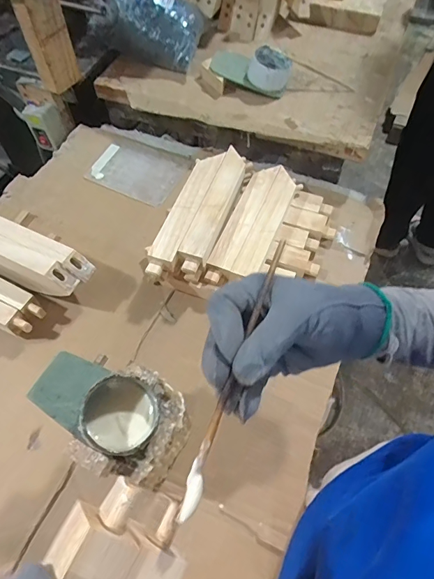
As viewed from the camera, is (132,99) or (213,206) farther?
(132,99)

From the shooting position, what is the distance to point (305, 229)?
2.473 ft

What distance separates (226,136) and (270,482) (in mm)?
691

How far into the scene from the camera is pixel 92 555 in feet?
0.66

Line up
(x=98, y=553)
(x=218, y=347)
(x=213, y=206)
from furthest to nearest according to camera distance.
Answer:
(x=213, y=206) > (x=218, y=347) > (x=98, y=553)

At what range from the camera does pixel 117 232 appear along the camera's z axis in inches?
32.05

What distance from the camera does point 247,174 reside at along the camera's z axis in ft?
2.66

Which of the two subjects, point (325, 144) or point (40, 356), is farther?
point (325, 144)

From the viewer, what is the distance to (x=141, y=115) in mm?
934

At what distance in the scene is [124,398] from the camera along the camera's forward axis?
18.35 inches

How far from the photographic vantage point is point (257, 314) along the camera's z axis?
26.8 centimetres

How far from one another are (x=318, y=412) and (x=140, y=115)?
752 mm

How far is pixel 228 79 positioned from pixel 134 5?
0.27 meters

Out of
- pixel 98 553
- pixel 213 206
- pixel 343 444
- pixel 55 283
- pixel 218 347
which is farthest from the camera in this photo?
pixel 343 444

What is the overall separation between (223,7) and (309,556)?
1186mm

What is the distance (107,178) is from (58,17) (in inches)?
12.64

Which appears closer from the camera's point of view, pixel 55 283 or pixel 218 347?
pixel 218 347

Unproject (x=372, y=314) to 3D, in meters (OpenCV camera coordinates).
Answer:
(0.110, 0.018, 0.285)

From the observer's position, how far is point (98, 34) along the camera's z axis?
97.4 centimetres

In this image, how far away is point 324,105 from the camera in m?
0.84

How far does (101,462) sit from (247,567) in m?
0.25

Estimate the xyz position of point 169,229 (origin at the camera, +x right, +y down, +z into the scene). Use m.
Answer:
(-0.080, -0.100, 0.672)

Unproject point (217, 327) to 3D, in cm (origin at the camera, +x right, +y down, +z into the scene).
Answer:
(0.0, 2.4, 25.5)
